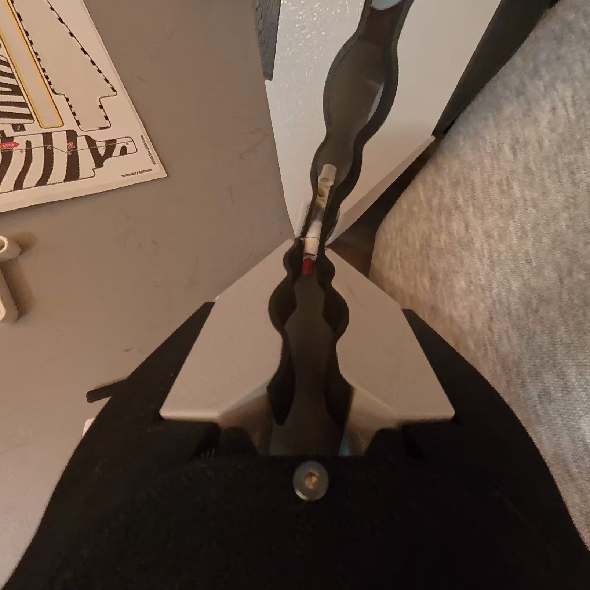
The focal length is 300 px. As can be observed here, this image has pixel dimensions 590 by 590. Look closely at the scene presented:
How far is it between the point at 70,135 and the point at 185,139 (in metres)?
0.05

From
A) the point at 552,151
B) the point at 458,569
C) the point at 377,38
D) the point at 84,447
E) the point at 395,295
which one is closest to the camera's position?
the point at 458,569

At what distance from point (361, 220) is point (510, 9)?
3.88 inches

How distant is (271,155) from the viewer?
0.518 feet

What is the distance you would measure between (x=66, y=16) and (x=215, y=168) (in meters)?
0.10

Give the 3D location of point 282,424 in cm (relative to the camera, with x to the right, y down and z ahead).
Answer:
(-0.5, 5.7, 13.5)

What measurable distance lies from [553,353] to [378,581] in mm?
81

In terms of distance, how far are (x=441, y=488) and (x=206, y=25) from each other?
0.23 m

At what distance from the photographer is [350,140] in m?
0.17

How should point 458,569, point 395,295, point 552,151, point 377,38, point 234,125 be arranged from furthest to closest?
point 377,38
point 234,125
point 395,295
point 552,151
point 458,569

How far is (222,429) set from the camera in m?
0.07

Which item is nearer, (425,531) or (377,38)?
(425,531)

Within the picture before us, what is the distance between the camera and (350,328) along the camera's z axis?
0.09m

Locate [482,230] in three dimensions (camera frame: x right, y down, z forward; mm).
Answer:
(67, -23, 100)

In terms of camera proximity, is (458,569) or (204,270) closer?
(458,569)

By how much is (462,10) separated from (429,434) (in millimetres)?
118

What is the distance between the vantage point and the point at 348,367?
0.247ft

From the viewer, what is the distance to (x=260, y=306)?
0.10 meters

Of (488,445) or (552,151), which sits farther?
(552,151)

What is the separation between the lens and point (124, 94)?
5.66 inches

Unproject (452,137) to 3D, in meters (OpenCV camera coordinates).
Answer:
(0.064, -0.064, 0.111)

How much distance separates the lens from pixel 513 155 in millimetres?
92

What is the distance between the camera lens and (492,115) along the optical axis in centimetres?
9.9
